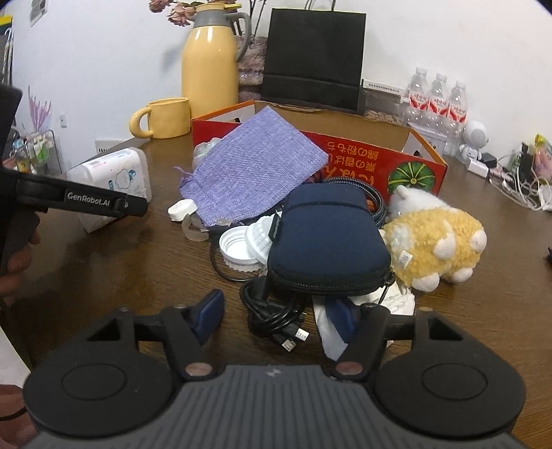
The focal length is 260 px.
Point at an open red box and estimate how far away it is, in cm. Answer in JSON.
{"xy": [373, 162], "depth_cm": 27.2}
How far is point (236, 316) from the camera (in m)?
0.161
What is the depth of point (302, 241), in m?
0.140
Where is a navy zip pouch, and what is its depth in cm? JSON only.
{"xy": [328, 238], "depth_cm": 13.8}
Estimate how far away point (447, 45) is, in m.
0.453
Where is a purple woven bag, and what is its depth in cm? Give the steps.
Position in the image: (251, 169)
Endpoints: (197, 211), (298, 130)
Size in pixels = sqrt((298 - 197)**2 + (211 - 130)**2) = 129 px
Actual size ~ 13.5 cm
Depth = focal length * actual size / size in pixels = 260 * 13.5 / 129 = 27.2 cm
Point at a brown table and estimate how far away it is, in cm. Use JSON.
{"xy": [137, 262], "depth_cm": 19.3}
